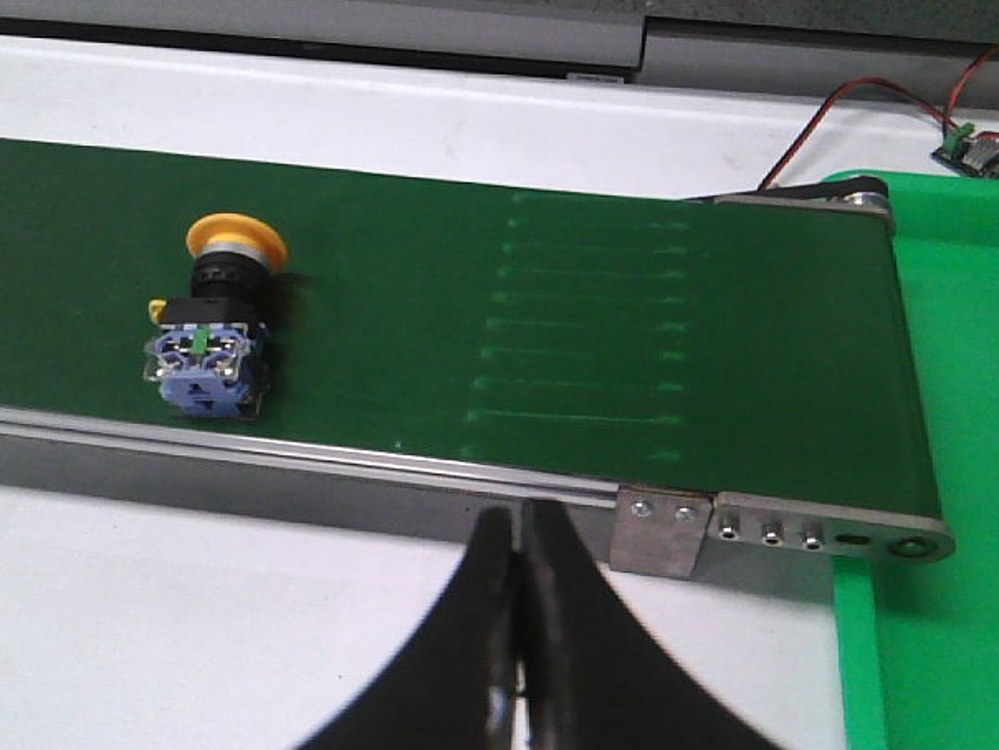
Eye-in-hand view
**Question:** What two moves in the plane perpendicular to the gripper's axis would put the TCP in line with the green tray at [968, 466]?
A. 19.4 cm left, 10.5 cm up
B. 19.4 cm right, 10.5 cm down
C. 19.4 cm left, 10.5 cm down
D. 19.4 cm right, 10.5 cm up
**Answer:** B.

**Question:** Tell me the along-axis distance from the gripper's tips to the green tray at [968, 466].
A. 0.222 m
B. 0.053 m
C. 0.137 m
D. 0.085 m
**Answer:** A.

